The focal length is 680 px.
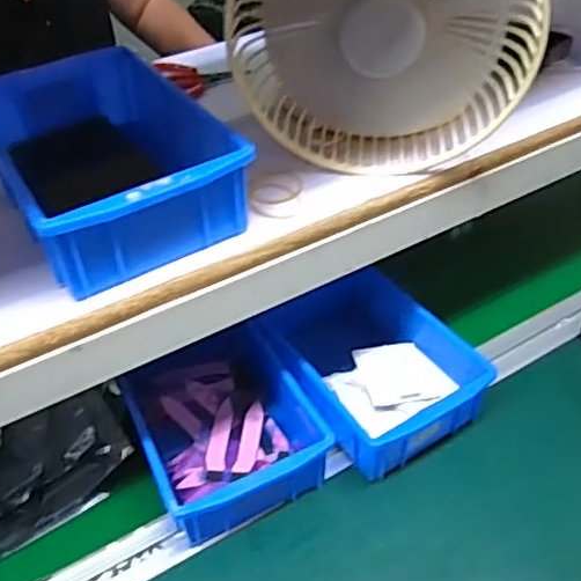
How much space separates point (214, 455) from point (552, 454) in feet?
0.949

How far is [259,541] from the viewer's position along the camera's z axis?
20.99 inches

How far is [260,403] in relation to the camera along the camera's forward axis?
610 mm

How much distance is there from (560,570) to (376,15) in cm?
42.2

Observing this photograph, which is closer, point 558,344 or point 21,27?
point 558,344

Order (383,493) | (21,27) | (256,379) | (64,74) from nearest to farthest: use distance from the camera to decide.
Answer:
(64,74) → (383,493) → (256,379) → (21,27)

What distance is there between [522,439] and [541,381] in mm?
69

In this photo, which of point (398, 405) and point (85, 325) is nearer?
point (85, 325)

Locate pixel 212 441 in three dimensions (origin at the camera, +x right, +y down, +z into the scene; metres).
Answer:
(-0.066, 0.128, 0.584)

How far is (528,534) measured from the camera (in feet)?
1.787

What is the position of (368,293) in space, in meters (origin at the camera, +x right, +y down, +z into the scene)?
(0.077, 0.003, 0.677)

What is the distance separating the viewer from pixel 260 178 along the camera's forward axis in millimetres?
483

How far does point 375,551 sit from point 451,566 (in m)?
0.059

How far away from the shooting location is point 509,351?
67.0 cm

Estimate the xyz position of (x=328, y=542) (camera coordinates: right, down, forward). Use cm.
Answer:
(2.9, 19.4, 53.3)

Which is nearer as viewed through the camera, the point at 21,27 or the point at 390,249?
the point at 390,249

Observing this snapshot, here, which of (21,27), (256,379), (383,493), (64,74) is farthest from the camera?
(21,27)

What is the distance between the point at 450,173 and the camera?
1.626 ft

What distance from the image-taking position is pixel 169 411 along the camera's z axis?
60.7 centimetres

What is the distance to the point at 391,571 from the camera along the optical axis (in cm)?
51.9

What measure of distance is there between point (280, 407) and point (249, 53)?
306mm

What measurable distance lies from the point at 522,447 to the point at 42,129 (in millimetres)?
470

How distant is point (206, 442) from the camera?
0.585m
